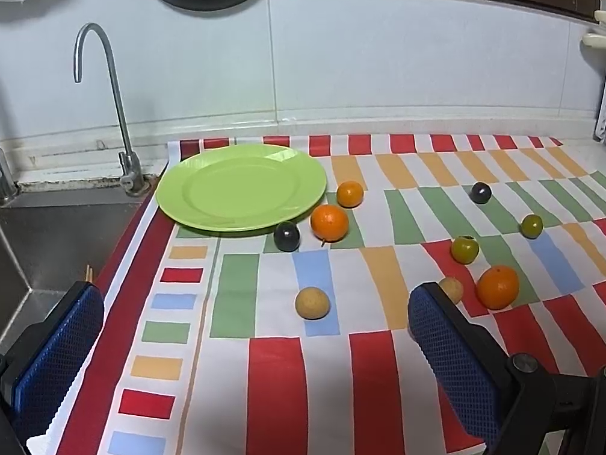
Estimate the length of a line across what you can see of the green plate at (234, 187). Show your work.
Real size ≈ 21.5 cm
Edge pixels: (156, 197), (326, 178)
Size in pixels = sqrt((326 - 156)^2 + (197 - 178)^2) = 171 px
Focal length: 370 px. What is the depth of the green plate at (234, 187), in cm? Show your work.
Depth = focal length * real size / size in pixels = 370 * 21.5 / 171 = 46.5 cm
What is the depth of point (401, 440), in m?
0.18
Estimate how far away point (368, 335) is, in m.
0.27
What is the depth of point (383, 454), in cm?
17.7
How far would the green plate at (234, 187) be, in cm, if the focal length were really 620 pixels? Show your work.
Depth = focal length * real size / size in pixels = 620 * 21.5 / 171 = 78.0 cm
